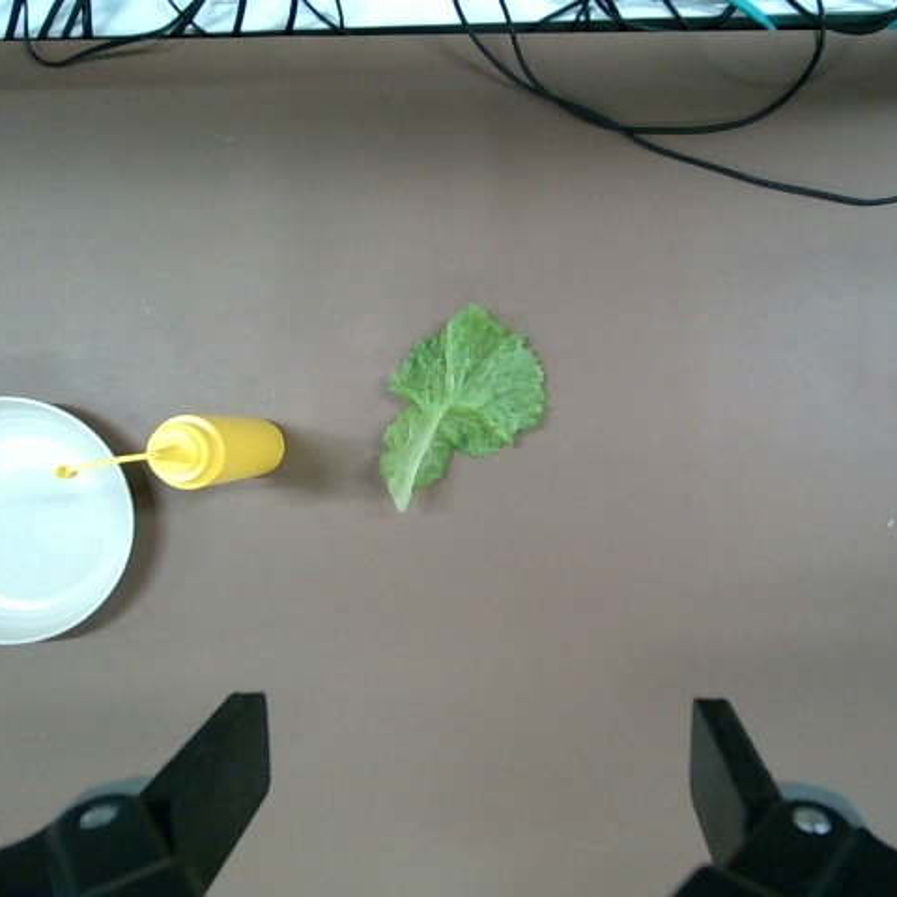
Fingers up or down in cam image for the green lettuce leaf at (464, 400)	up
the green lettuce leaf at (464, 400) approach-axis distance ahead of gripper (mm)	430
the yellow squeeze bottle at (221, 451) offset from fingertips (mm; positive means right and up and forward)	-189, 24, 310
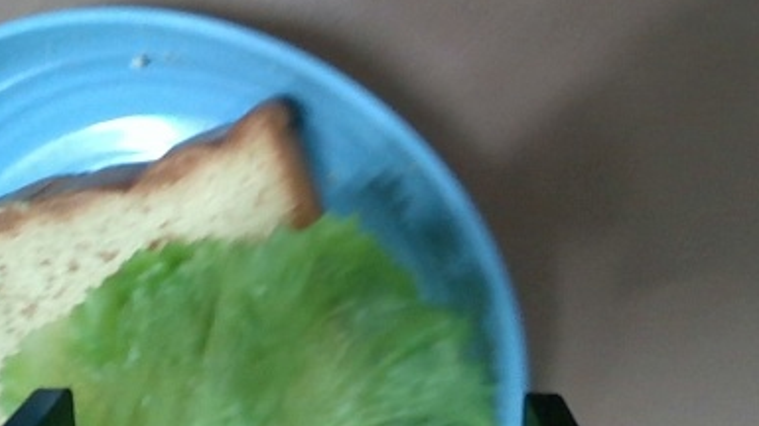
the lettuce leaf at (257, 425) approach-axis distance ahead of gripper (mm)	11
